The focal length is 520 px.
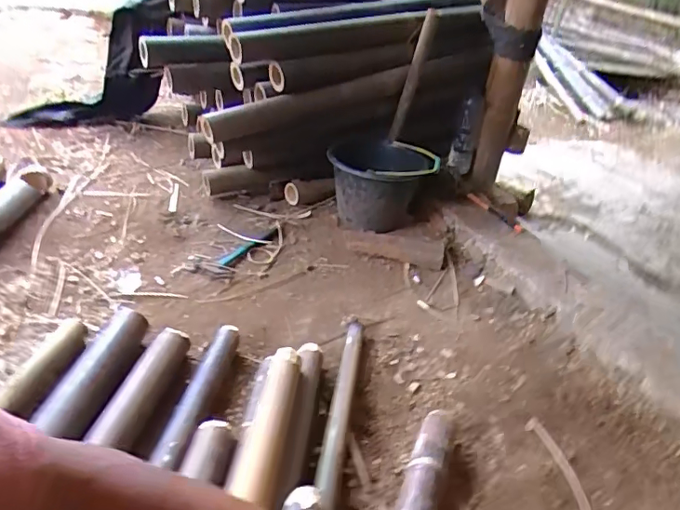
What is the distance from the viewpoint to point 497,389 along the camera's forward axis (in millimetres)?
1052

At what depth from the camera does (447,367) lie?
3.572 feet

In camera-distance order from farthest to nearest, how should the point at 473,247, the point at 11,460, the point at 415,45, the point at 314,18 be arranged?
1. the point at 415,45
2. the point at 473,247
3. the point at 314,18
4. the point at 11,460

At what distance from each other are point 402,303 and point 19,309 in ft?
2.633

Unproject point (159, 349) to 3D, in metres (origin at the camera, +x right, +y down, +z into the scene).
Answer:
(-0.343, 0.181, 1.022)

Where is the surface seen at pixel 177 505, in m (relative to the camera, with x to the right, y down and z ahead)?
(-0.086, 0.133, 0.282)

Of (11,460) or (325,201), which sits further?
(325,201)

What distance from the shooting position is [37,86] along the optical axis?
6.822 ft

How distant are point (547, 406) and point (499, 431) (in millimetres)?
127

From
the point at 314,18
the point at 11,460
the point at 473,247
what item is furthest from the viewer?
the point at 473,247

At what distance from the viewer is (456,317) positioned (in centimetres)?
124.2

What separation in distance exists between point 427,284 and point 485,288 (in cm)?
16.5

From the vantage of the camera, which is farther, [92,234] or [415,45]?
[415,45]

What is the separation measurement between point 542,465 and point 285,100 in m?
1.027

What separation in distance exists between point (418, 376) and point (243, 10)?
0.972 metres

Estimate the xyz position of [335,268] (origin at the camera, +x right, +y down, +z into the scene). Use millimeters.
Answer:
(-10, 35, 1348)

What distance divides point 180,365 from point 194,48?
851 millimetres

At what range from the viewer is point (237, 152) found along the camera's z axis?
142.6 cm

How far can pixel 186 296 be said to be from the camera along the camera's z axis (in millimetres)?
1192

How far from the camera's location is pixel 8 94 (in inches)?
78.80

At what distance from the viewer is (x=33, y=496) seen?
0.256 metres

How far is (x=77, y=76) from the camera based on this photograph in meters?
2.142
